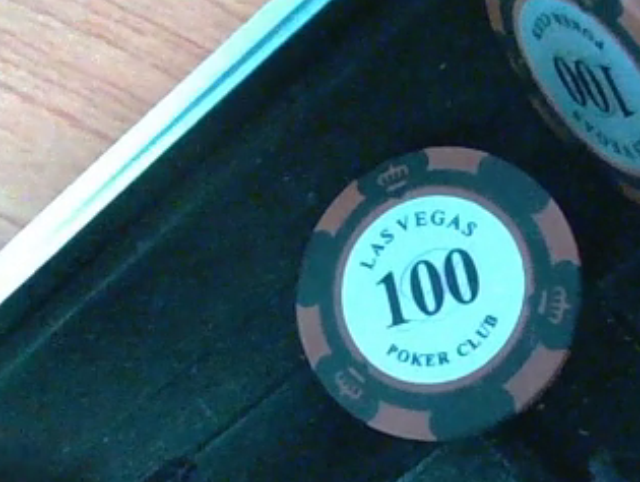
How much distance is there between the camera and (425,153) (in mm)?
110

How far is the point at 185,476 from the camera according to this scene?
0.087 metres

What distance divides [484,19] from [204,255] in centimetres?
5.2

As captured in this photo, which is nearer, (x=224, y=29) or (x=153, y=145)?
(x=153, y=145)

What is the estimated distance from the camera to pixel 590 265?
0.111 m

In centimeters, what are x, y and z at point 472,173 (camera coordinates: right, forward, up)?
(2.1, 10.7, 0.9)

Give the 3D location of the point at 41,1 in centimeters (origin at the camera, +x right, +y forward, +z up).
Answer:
(-4.6, 13.6, 4.0)

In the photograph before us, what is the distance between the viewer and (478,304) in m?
0.103

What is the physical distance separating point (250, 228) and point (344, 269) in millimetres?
15

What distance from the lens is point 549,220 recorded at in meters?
0.101

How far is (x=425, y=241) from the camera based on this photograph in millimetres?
107

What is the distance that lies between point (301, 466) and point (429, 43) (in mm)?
65

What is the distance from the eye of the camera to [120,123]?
13.4 centimetres

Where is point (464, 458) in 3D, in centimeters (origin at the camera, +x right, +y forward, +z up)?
(2.1, 11.7, -3.2)

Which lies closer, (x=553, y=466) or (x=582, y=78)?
(x=582, y=78)

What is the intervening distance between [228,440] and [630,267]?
0.214 feet

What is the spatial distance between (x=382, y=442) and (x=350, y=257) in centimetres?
3.0

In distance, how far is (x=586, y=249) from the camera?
11.1 centimetres

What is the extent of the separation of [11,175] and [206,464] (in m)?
0.058

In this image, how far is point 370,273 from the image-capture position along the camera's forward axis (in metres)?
0.110

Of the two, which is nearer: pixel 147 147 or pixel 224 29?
pixel 147 147
